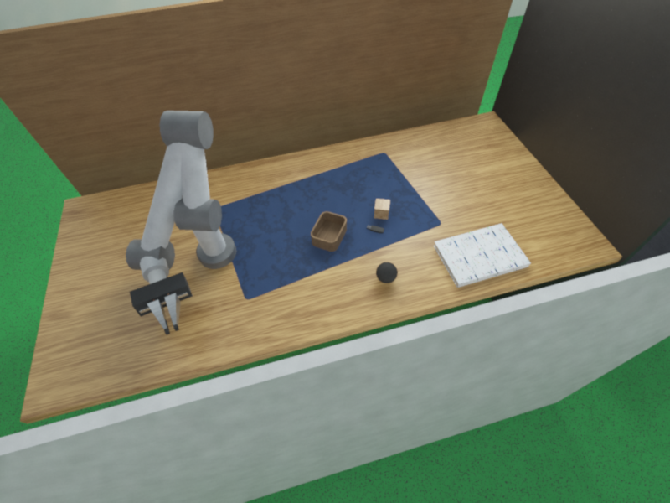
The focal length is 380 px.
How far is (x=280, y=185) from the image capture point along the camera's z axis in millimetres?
1262

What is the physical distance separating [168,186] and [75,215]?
1.769 feet

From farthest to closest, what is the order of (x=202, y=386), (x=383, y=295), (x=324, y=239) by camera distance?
(x=324, y=239) > (x=383, y=295) > (x=202, y=386)

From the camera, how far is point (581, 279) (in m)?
0.527

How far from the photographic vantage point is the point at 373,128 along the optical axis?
1512mm

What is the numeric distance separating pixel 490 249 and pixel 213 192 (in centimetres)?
87.8

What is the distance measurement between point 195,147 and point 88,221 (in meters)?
0.582

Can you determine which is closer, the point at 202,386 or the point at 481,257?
the point at 202,386

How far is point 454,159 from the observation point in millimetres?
1305

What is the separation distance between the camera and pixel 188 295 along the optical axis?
94.4 centimetres

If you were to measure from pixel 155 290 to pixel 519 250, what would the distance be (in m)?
0.960

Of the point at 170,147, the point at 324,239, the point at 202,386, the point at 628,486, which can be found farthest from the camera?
the point at 628,486

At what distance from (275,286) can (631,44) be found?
1047 mm

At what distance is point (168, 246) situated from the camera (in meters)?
1.012

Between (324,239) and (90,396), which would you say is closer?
(90,396)

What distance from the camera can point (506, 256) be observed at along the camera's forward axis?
1.042 metres

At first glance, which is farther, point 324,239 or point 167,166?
point 324,239

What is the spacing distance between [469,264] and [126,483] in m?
0.903

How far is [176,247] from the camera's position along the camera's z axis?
1.126 metres

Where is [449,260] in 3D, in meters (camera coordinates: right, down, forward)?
(0.314, 0.024, 1.042)

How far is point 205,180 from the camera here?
36.27 inches

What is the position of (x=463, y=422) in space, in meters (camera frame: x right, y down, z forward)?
(0.429, 0.572, 1.265)

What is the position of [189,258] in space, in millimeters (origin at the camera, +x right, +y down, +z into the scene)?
(-422, 21, 1100)
